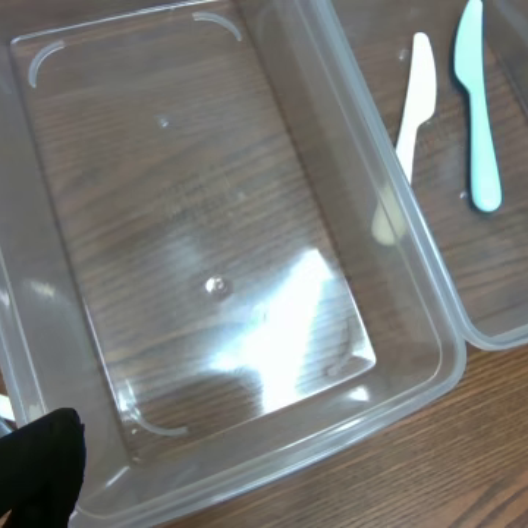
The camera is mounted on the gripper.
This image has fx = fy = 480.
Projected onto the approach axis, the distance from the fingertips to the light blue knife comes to 33.1 centimeters.
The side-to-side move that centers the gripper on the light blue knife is 11.5 centimeters to the right.
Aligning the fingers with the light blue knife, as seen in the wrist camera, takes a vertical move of 5.8 centimeters up.
